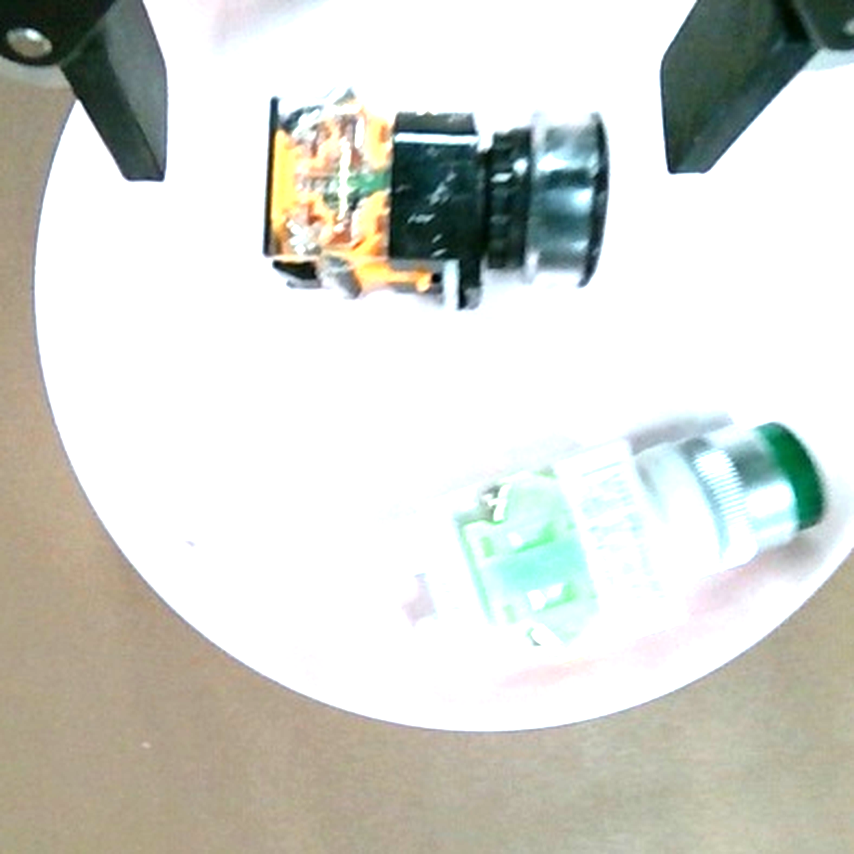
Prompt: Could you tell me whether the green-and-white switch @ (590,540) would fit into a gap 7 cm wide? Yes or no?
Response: yes

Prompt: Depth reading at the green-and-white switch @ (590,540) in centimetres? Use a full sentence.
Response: Relative to the camera, the green-and-white switch @ (590,540) sits at a depth of 15.8 cm.

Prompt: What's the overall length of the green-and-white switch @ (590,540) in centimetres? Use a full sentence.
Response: The maximum extent of the green-and-white switch @ (590,540) is roughly 7.6 cm.

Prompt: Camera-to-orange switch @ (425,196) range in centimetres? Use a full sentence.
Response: Along the camera's viewing axis, the orange switch @ (425,196) is 16.2 cm out.

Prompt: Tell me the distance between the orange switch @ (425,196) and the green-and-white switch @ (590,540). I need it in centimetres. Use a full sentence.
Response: The distance from the orange switch @ (425,196) to the green-and-white switch @ (590,540) is 7.3 cm.

